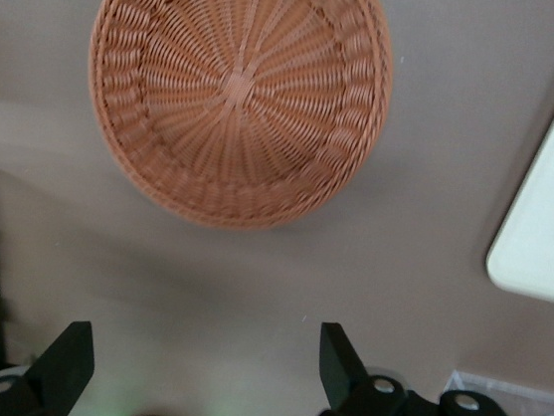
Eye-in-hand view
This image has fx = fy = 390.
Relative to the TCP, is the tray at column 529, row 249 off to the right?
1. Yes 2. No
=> 1. Yes
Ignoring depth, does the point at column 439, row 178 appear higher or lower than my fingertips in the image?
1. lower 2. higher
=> 2. higher
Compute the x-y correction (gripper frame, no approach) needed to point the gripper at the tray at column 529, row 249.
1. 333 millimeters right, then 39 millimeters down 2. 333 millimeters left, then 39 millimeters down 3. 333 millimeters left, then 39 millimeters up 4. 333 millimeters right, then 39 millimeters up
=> 1. 333 millimeters right, then 39 millimeters down
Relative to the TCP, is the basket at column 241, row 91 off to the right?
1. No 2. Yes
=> 2. Yes
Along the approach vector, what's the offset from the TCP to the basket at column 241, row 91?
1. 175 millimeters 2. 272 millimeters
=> 2. 272 millimeters
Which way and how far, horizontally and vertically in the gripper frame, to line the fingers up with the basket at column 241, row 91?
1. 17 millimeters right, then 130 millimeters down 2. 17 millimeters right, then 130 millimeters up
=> 2. 17 millimeters right, then 130 millimeters up
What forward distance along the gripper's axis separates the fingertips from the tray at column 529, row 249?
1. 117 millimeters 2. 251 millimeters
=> 2. 251 millimeters
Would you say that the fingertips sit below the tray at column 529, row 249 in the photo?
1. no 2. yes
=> 2. yes
